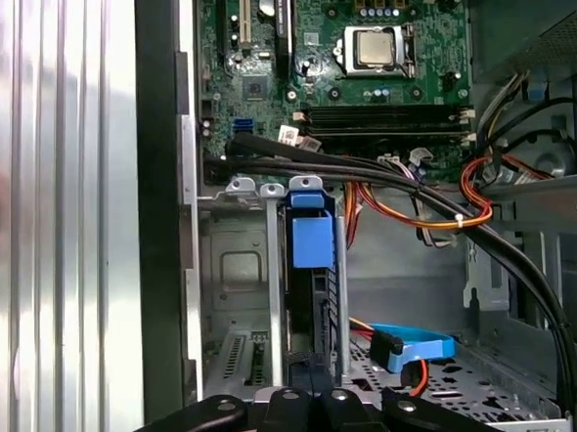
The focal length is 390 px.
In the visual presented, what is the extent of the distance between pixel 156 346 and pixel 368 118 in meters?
0.256

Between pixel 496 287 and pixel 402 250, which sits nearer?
pixel 496 287

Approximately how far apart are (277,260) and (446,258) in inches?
8.86

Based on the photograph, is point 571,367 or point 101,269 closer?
point 571,367

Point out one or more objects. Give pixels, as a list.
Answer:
- blue flat cable (412, 346)

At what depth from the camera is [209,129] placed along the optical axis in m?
0.339

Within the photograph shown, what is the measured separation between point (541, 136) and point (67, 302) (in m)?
0.470

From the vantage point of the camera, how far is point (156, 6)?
0.185m

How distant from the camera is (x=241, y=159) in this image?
0.293 metres

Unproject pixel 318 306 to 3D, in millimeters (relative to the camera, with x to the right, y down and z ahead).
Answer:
(16, 48, 207)

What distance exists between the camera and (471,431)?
0.306 ft

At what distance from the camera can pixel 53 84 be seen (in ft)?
1.168

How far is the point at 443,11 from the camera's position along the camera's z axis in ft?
1.166

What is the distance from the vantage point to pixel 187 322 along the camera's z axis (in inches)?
7.42

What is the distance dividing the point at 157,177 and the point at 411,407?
0.142 meters

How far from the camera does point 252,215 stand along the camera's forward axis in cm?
35.4

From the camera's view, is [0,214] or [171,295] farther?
[0,214]

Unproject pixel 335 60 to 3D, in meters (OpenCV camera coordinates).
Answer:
(0.043, -0.141, 0.348)
